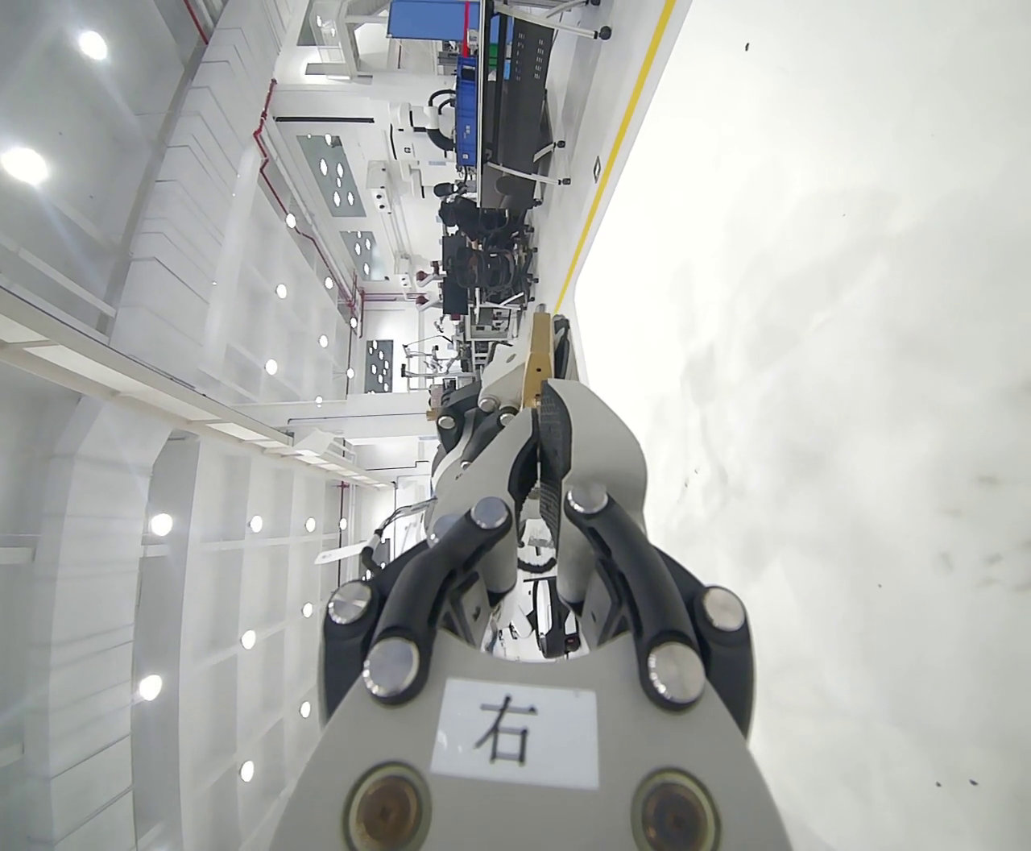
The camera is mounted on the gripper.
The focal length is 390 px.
What is the maximum extent of the white label at (495, 731) (centimeters)? A rough figure will do. Digits only. Answer: 2
